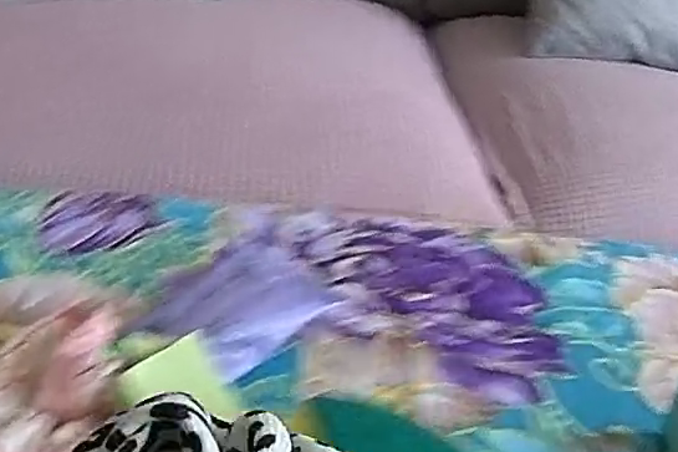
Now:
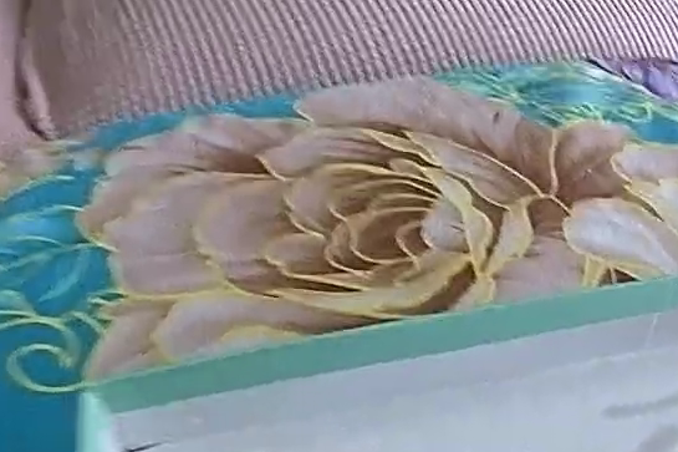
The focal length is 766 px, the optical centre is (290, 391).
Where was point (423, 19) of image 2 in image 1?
out of view
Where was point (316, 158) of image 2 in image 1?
out of view
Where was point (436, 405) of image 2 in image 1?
out of view
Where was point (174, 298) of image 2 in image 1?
out of view
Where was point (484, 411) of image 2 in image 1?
out of view
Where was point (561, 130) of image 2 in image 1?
out of view
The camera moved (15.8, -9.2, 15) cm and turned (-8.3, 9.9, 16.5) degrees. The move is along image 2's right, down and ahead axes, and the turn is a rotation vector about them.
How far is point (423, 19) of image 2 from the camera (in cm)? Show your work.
Match in image 1: out of view, so can't triangulate
Depth by eye ≈ 38.8 cm
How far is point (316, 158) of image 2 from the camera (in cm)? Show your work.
Match in image 1: out of view, so can't triangulate
Depth by eye ≈ 29.0 cm
